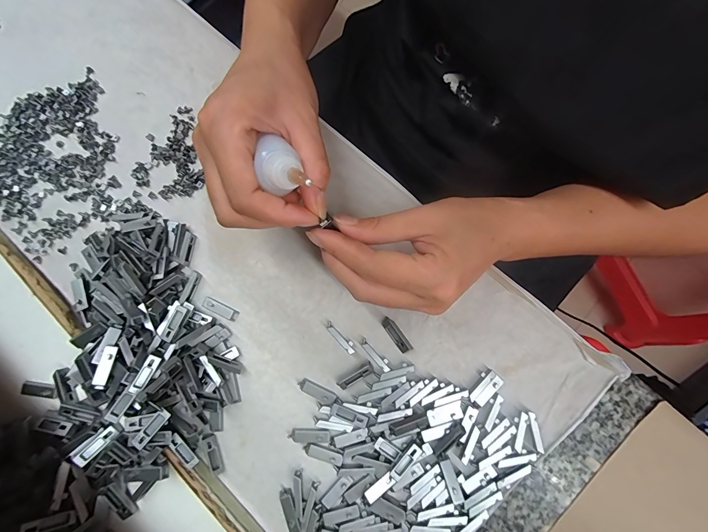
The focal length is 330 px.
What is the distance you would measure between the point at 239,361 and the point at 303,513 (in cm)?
10.3

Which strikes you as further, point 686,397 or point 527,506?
point 686,397

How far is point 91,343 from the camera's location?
212 millimetres

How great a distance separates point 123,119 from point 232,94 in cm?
17.0

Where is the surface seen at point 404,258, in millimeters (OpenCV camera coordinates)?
(26, -4, 169)

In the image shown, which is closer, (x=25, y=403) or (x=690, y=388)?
(x=25, y=403)

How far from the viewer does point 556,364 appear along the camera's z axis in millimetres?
220

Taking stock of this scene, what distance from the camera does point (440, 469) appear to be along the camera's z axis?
205 millimetres

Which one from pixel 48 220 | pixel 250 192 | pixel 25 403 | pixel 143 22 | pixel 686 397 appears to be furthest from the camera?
pixel 686 397

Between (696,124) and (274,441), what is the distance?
11.63 inches

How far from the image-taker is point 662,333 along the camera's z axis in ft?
2.510

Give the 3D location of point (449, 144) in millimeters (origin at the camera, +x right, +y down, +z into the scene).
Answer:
(85, -108, 293)

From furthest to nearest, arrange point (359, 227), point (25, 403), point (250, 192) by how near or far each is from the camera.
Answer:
point (25, 403) > point (359, 227) > point (250, 192)

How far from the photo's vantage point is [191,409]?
0.695ft

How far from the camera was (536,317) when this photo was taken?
0.737 feet

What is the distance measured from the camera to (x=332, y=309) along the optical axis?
23.2 cm

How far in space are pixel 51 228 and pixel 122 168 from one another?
67 mm

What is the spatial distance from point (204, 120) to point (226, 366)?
5.89 inches

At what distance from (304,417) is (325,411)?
0.016 meters

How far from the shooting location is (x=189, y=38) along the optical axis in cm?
26.9

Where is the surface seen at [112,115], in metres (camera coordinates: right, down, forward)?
(-0.191, -0.119, 0.262)

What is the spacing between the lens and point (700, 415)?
79.5cm

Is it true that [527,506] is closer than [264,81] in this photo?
No
